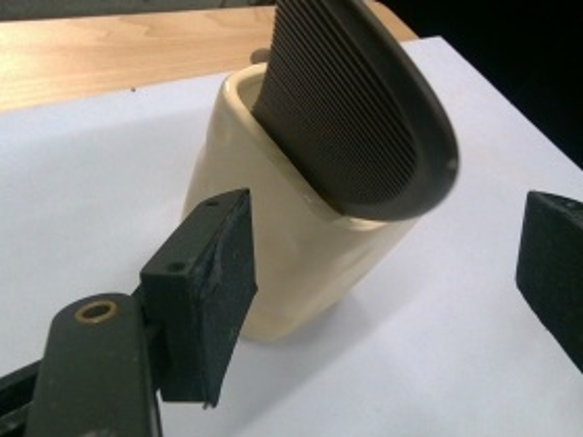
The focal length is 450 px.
[INFO] distance from camera to the cup located at 286,269: 178 millimeters.
[INFO] deeper object, the surface at 119,107 vs the surface at 200,365: The surface at 119,107.
[INFO] the surface at 207,379 observed depth: 78 millimeters.
